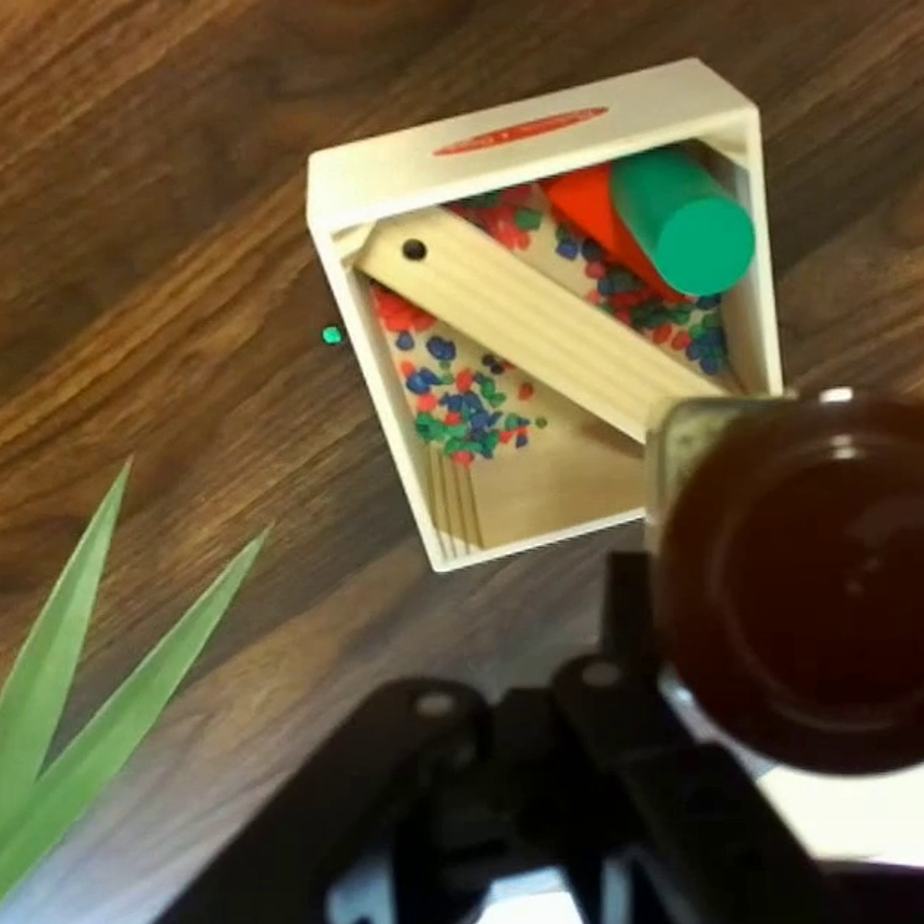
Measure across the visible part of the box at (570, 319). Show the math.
Physical size ≈ 14.8 cm
Opposite edges: (516, 102), (621, 522)
Size in the image = √((621 − 516)² + (522 − 102)²) = 433 px
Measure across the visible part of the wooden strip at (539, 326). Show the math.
Physical size ≈ 2.8 cm
Opposite edges: (517, 362), (563, 288)
Size in the image = √((563 − 517)² + (362 − 288)²) = 87 px
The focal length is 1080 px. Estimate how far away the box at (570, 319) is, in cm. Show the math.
Distance = focal length × physical size / size in the image = 1080 × 14.8 / 433 = 36.9 cm
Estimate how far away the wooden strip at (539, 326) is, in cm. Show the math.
Distance = focal length × physical size / size in the image = 1080 × 2.8 / 87 = 34.8 cm
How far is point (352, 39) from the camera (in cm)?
33.4
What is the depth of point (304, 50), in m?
0.33
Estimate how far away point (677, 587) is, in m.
0.12
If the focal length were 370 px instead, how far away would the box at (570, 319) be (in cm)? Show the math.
Distance = focal length × physical size / size in the image = 370 × 14.8 / 433 = 12.6 cm
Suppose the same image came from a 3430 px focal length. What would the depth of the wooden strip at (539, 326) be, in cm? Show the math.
Distance = focal length × physical size / size in the image = 3430 × 2.8 / 87 = 110.4 cm
